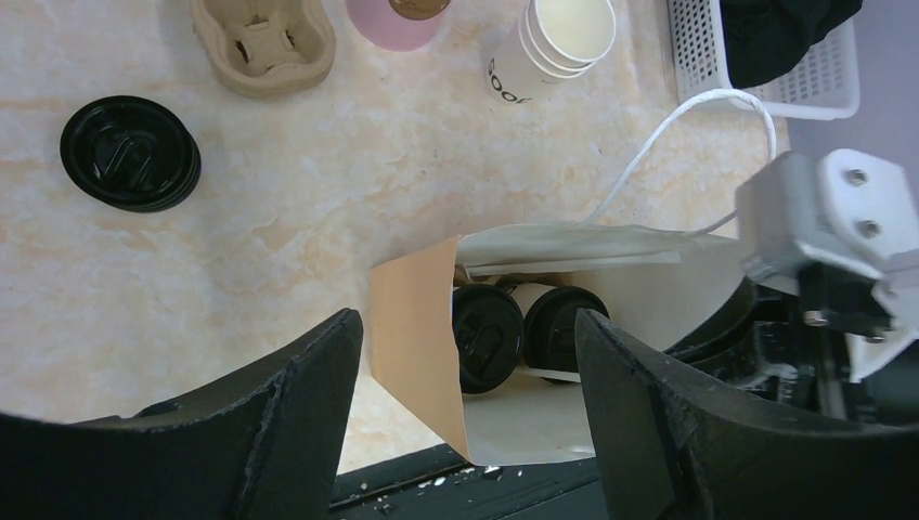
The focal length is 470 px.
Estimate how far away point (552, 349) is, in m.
0.397
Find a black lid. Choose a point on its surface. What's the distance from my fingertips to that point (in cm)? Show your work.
Where the fingertips would meet: pixel (467, 321), depth ~ 14.9 cm
Black lid: pixel (129, 148), depth ~ 38.5 cm
Forward = object depth - fingertip depth = 38.5 - 14.9 = 23.6 cm
Right of the fingertips ~ -28.1 cm
Down from the fingertips ~ -11.2 cm
Straight-line distance = sqrt(forward**2 + right**2 + down**2) = sqrt(23.6**2 + (-28.1)**2 + (-11.2)**2) = 38.4 cm
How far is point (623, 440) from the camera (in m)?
0.104
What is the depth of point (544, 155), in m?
0.575
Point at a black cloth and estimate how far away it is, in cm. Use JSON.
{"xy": [774, 27], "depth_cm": 62.4}
